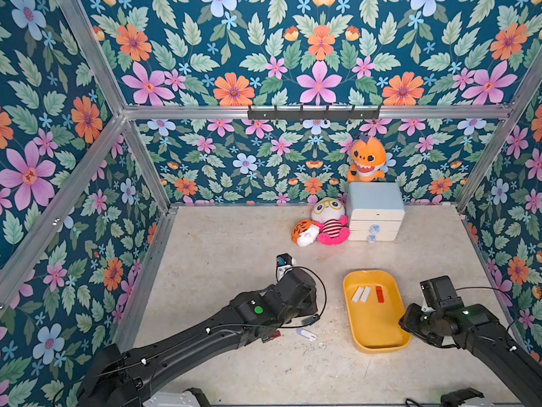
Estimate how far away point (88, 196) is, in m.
0.844
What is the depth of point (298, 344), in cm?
88.4
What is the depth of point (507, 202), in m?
1.011
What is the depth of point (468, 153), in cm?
109.2
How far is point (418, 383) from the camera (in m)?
0.820
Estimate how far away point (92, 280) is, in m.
0.861
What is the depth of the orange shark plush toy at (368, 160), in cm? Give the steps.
Edges: (351, 160), (384, 160)
Real size ≈ 10.6 cm
Size in the image = 384 − 351 = 33 px
Focal length ≈ 310 px
Distance = focal length × real size ÷ size in the image = 310 × 10.6 ÷ 33 = 99.6 cm
